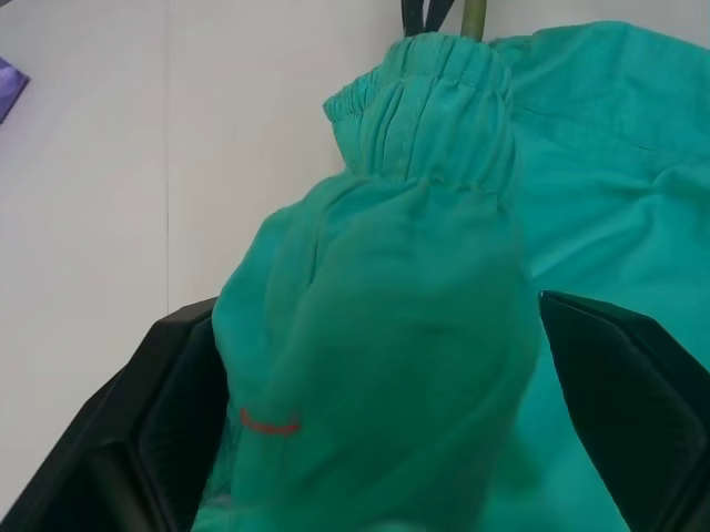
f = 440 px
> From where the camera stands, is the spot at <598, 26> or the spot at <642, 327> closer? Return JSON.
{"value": "spot at <642, 327>"}
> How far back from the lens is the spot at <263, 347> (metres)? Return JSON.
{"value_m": 0.08}
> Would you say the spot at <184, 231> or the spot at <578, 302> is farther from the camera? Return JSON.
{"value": "spot at <184, 231>"}
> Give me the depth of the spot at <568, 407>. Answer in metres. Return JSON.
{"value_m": 0.09}
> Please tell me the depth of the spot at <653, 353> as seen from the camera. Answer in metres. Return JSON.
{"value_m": 0.07}
